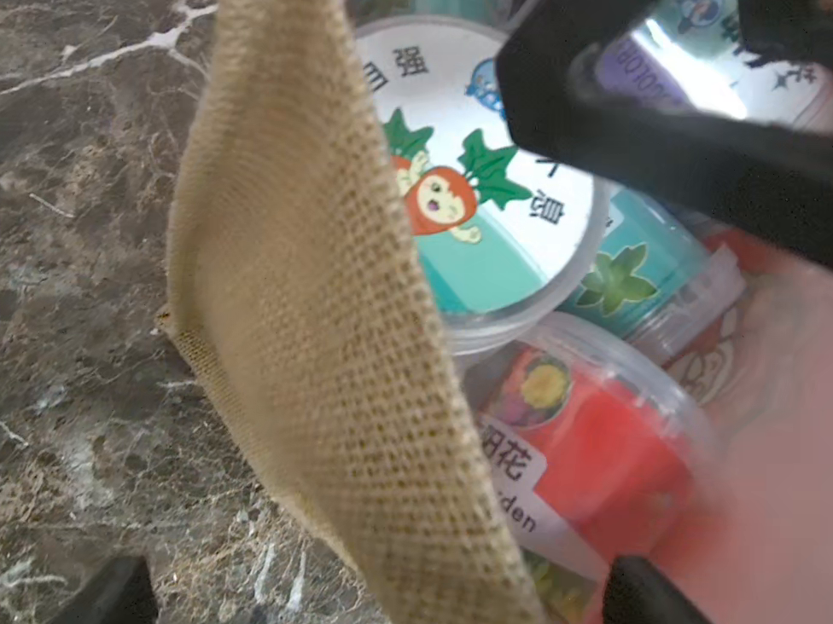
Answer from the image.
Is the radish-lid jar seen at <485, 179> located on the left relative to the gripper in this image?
Nope.
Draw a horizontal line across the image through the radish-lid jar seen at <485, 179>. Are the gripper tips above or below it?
Below.
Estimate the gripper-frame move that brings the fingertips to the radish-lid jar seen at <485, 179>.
Right by 2.6 centimeters, up by 4.3 centimeters, forward by 6.9 centimeters.
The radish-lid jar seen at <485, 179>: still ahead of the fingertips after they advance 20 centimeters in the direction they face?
Nope.
